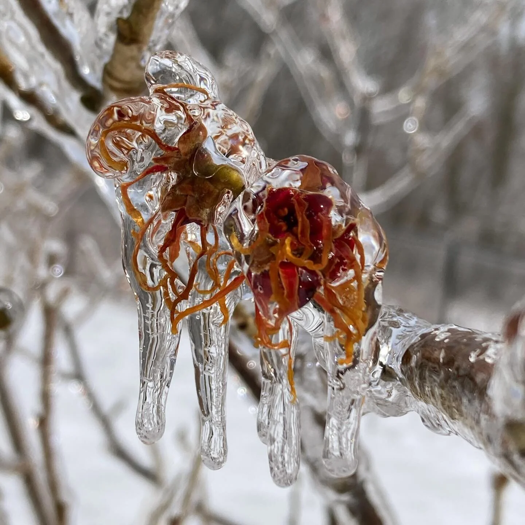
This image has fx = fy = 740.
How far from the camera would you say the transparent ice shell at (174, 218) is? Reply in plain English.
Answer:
The transparent ice shell at (174, 218) sits about 78 mm away.
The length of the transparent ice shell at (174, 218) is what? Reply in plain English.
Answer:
It measures roughly 44 mm.
